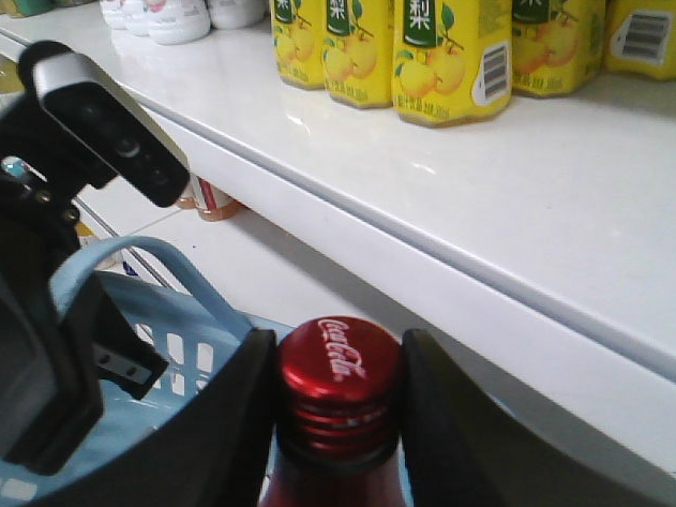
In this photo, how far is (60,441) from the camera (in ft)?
0.463

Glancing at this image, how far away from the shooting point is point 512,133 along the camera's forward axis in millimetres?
298

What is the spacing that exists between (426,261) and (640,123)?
0.162 m

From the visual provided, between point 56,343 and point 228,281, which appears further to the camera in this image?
point 228,281

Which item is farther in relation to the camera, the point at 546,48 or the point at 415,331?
the point at 546,48

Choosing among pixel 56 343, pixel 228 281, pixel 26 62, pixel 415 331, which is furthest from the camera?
pixel 228 281

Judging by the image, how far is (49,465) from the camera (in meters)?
0.141

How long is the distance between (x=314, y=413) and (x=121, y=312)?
0.176 m

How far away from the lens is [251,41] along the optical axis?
538 millimetres

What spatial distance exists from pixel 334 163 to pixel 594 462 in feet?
0.896

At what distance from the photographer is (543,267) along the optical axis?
20.4 centimetres

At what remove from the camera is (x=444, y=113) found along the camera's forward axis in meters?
0.300

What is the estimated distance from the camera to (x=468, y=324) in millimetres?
216

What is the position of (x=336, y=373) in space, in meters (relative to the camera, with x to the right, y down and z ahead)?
(0.000, 0.023, 0.103)

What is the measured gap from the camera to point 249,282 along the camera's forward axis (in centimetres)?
60.5

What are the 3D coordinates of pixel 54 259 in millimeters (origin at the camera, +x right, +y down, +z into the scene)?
(-107, 2, 201)

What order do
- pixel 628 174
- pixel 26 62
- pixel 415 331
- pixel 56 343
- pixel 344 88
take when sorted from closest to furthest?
pixel 415 331 → pixel 56 343 → pixel 26 62 → pixel 628 174 → pixel 344 88

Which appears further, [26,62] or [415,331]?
[26,62]

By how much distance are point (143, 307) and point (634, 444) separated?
206 mm

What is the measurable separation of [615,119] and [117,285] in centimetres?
27.8

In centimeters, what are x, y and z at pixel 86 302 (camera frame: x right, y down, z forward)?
(-8.4, 1.7, 17.9)

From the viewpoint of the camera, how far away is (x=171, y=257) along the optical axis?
22.4cm

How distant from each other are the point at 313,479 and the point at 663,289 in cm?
14.8
